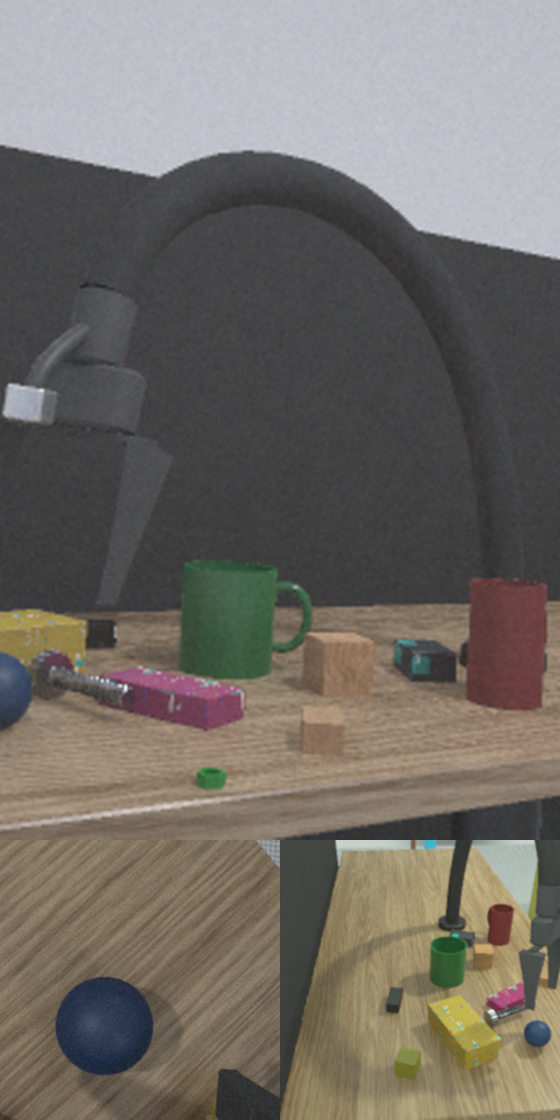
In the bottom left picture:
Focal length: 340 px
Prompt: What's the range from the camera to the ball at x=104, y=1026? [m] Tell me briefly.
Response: The distance between the lens and the ball at x=104, y=1026 is 0.162 m.

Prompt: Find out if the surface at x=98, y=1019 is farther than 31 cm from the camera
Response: Nope.

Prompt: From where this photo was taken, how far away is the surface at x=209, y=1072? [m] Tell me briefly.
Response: From the viewpoint of this photo, the surface at x=209, y=1072 is 0.232 m away.

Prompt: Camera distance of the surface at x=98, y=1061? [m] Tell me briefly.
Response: Looking through the camera, the surface at x=98, y=1061 is about 0.166 m away.

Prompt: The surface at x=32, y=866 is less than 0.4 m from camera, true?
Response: Yep.

